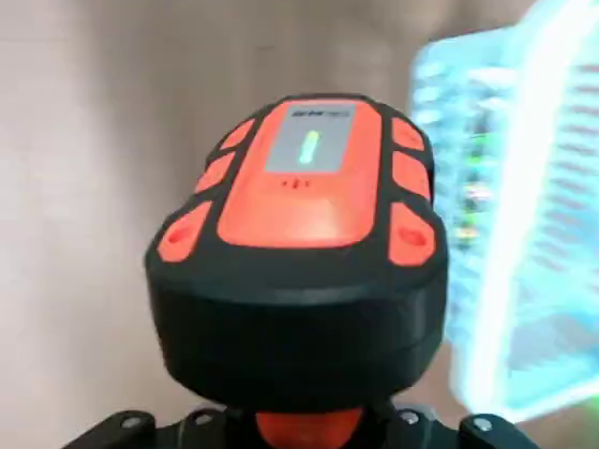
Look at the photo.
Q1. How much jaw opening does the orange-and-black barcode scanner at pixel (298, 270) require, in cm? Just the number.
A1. 5.7

